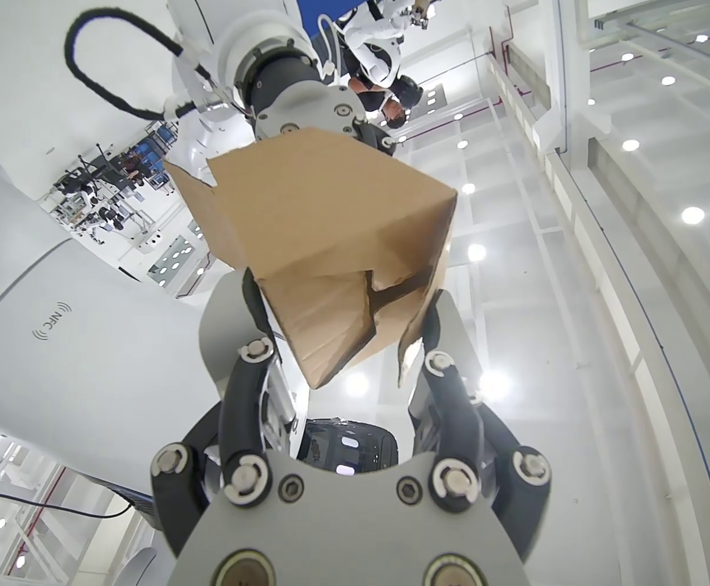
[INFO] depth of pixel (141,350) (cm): 29
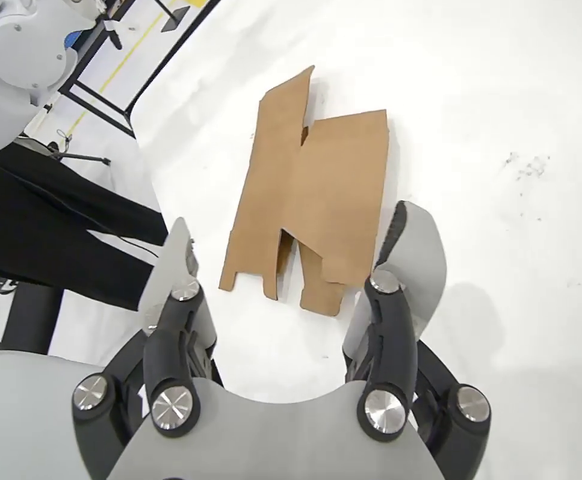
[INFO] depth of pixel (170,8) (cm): 238
